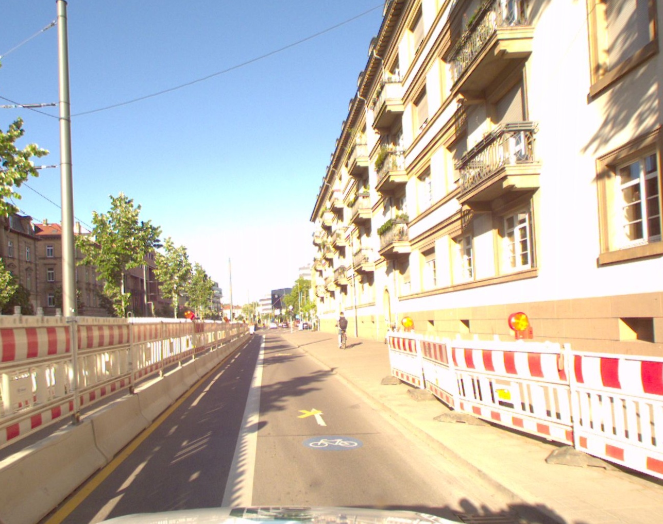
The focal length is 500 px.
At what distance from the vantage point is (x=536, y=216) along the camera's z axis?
12.8m

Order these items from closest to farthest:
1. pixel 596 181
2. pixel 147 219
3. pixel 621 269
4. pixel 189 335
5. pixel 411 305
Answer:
1. pixel 621 269
2. pixel 596 181
3. pixel 189 335
4. pixel 147 219
5. pixel 411 305

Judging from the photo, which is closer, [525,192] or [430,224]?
[525,192]

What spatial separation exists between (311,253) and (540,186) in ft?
163

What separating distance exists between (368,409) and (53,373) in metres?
5.16

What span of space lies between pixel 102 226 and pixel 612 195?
14.8 meters

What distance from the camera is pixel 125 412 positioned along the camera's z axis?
620cm

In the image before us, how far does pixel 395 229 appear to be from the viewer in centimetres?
2595

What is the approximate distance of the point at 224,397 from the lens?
9.25 meters

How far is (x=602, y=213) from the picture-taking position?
34.4ft

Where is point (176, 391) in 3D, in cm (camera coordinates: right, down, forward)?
(-311, 255, 950)

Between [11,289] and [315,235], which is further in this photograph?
[315,235]

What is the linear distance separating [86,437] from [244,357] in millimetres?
15753

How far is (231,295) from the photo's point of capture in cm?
6293

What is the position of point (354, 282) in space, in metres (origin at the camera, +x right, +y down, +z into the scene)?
(1.49, 1.56, 37.96)

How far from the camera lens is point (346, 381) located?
11.7m

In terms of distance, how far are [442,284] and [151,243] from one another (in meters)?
10.8

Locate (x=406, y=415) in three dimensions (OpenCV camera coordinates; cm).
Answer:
(104, 217, 717)

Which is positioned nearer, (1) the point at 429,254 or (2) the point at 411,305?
(1) the point at 429,254

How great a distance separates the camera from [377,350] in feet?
66.5

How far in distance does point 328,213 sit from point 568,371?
45.6 m

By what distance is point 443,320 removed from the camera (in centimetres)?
1925

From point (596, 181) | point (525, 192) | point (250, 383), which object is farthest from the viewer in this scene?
point (525, 192)
